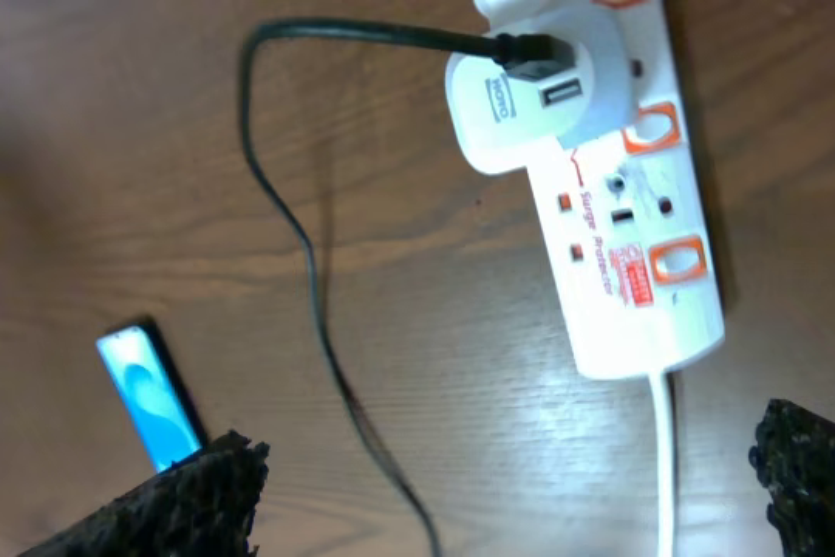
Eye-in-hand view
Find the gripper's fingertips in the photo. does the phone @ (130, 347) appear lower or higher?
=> higher
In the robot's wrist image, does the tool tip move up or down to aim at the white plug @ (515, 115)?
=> up
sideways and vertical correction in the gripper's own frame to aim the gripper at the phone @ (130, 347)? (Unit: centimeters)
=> left 28.3 centimetres and down 14.3 centimetres
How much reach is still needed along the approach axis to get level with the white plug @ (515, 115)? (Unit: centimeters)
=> 11.4 centimetres
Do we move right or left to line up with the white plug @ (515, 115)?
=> right
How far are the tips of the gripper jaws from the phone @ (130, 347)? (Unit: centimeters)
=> 41.0 centimetres
